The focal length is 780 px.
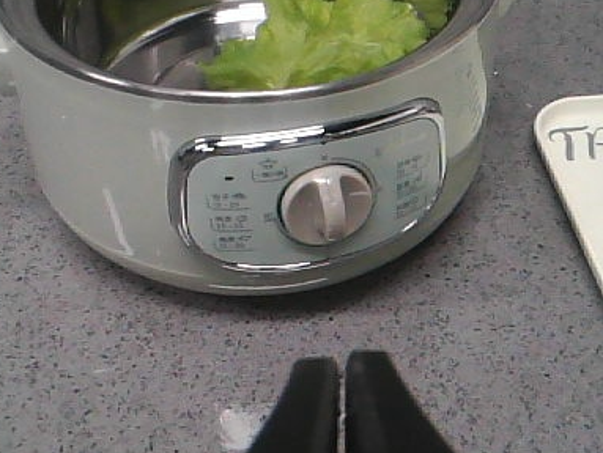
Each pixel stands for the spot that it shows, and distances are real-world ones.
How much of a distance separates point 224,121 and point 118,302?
0.461ft

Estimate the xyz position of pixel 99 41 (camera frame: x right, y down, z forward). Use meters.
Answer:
(-0.112, -0.103, 0.440)

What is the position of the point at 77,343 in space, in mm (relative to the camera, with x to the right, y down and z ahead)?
(-106, 56, 379)

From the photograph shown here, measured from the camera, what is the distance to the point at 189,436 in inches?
13.49

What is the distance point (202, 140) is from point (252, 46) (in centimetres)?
15.1

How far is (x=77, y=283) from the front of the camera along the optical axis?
40.6 cm

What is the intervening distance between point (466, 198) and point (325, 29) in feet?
0.41

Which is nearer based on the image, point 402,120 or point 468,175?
point 402,120

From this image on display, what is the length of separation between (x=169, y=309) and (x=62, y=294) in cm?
5.6

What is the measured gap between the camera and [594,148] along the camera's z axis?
0.46 m

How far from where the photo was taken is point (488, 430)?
0.34 metres

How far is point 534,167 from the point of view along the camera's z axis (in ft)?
1.50

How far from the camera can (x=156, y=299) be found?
396 mm

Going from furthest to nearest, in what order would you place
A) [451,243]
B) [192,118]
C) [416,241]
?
[451,243] → [416,241] → [192,118]

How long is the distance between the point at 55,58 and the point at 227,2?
0.617ft

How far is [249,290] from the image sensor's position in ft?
1.17

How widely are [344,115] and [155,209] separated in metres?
0.09

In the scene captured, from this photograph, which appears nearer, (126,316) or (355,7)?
(126,316)

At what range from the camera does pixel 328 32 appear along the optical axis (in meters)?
0.43

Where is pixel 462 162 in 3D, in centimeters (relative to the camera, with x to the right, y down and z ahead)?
(7.7, -3.0, 37.0)

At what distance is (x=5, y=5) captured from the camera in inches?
13.54

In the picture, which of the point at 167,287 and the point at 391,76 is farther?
the point at 167,287

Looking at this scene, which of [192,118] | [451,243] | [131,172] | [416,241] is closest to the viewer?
[192,118]
